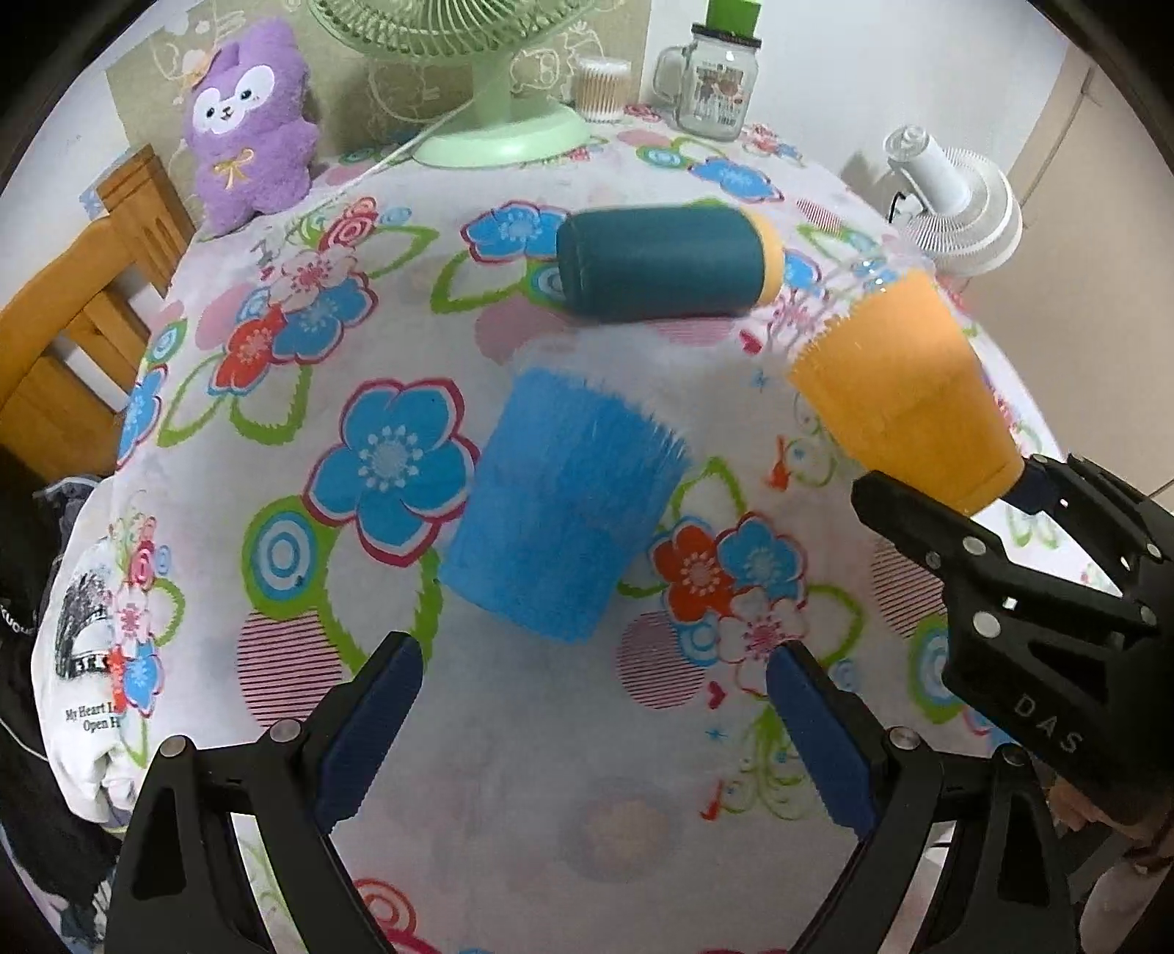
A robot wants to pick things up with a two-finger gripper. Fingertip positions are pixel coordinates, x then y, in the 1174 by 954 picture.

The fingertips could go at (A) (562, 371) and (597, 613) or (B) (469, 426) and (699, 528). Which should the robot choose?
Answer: B

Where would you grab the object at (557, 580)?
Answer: [[449, 452], [694, 547]]

